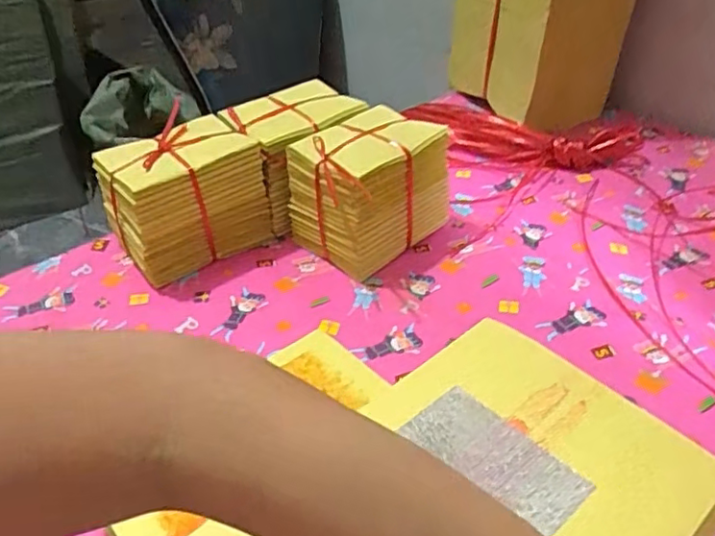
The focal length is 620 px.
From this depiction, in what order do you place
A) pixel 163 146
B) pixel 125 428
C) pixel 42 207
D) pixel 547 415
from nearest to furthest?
1. pixel 125 428
2. pixel 547 415
3. pixel 163 146
4. pixel 42 207

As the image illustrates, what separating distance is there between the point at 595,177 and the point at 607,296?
0.245 m

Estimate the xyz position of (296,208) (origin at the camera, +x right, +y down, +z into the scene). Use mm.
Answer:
(-74, -72, 750)

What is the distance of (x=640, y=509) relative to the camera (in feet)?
0.956

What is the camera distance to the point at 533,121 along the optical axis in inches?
37.29

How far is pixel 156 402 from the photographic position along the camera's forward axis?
186 mm

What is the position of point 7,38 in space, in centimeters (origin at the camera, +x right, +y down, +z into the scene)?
(-103.6, -67.8, 182.8)

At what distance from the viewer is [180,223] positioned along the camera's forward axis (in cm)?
68.8

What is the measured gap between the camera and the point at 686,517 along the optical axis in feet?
0.946

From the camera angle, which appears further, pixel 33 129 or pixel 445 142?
pixel 33 129

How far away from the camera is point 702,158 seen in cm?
87.8

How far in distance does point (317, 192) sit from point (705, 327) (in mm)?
430

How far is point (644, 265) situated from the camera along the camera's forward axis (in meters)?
0.716

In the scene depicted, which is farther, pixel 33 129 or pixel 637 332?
pixel 33 129

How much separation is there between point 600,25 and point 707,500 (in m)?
0.738

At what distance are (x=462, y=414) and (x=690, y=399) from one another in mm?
338

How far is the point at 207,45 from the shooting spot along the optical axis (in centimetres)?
125.6

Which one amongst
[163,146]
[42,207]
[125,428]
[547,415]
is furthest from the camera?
[42,207]

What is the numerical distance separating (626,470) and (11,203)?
229.8 centimetres

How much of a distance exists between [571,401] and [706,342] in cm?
36.1

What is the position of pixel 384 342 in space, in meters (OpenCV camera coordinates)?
(0.028, 0.076, 0.633)

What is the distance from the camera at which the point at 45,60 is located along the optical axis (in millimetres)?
1929

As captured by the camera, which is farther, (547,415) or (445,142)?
(445,142)
